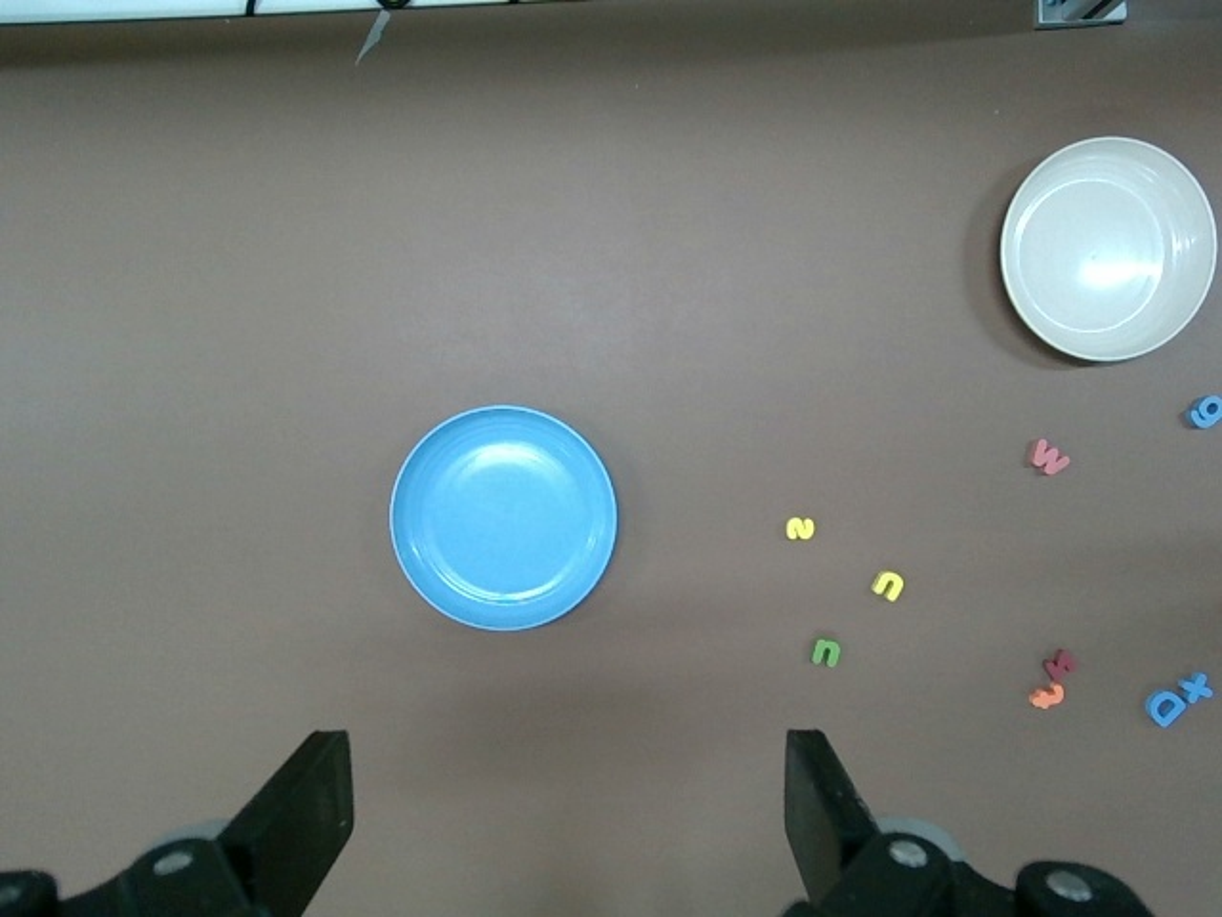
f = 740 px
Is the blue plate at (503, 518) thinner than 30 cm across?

Yes

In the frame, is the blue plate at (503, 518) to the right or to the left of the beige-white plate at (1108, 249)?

left

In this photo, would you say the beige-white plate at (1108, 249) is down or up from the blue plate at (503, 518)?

up

